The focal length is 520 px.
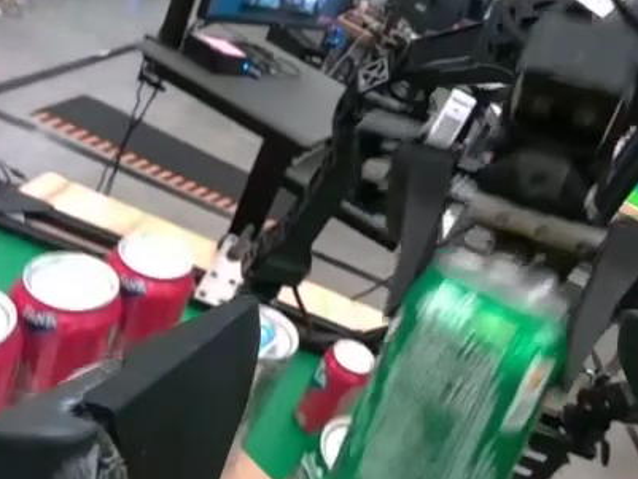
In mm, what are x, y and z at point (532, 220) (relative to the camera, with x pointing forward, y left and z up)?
(232, -101, 9)

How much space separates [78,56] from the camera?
3.45 metres

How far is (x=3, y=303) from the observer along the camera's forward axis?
319mm

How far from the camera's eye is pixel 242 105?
1.14 metres

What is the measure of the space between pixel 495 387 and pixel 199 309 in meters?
0.65

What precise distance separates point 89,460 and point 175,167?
2.89 meters

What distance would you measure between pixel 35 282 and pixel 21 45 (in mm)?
3501

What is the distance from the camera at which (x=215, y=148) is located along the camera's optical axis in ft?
10.48

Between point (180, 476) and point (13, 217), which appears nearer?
point (180, 476)

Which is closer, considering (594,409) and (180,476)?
(180,476)

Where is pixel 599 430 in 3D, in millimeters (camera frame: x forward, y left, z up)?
(810, -472, -324)

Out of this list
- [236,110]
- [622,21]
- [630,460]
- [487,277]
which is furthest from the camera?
[630,460]

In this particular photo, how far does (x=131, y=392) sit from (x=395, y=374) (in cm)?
13.0

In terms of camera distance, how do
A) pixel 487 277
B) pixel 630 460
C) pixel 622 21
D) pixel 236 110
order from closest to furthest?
pixel 487 277
pixel 622 21
pixel 236 110
pixel 630 460

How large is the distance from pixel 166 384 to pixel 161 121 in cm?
332.2

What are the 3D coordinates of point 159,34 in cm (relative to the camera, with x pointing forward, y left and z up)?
(123.6, 35.9, 47.0)

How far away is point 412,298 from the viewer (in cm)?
18.9

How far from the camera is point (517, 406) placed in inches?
6.66

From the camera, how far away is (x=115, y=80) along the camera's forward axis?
3.39m

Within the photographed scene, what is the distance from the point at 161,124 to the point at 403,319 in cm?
320.6

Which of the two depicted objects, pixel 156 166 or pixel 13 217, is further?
pixel 156 166

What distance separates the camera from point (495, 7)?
1.122 feet

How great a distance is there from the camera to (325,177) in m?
0.63
